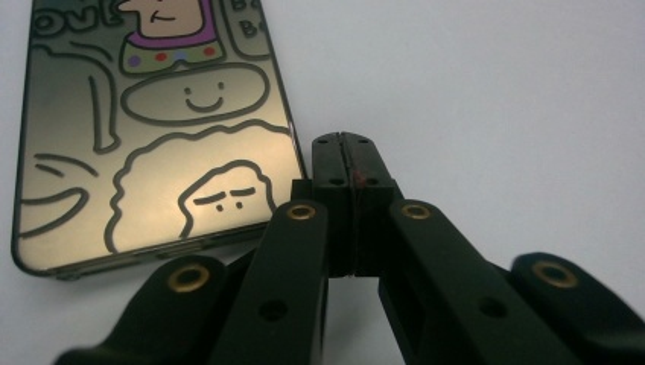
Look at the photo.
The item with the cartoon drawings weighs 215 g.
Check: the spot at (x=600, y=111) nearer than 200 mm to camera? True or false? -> True
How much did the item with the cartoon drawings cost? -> Can't tell from the photo.
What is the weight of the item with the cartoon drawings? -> The item with the cartoon drawings weighs 215 g.
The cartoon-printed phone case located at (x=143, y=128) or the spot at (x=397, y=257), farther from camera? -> The cartoon-printed phone case located at (x=143, y=128)
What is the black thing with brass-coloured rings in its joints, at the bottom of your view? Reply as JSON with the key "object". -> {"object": "gripper"}
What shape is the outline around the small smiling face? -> A rounded, elongated oval.
